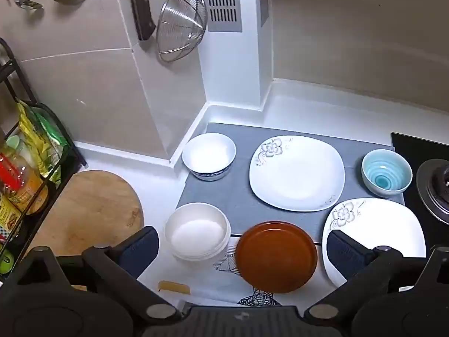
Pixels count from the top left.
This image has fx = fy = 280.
By true physical size, the smaller of the brown plate @ x=275, y=254 and the white plate @ x=298, y=174 is the brown plate.
To get the stove burner @ x=446, y=189 to the position of the wooden cutting board @ x=98, y=209, move it in camera terms 31.4 inches to the left, 1.7 inches down and 1.9 inches forward.
To reach the horizontal middle of the picture, the teal bowl @ x=386, y=172 must slide left.
The vertical direction in the picture that takes the brown plate @ x=275, y=254 to the teal bowl @ x=386, y=172 is up.
The horizontal direction the white plate @ x=298, y=174 must move in the image to reach the wooden cutting board @ x=98, y=209 is left.
direction to move the teal bowl @ x=386, y=172 to reach the brown plate @ x=275, y=254, left or right: left
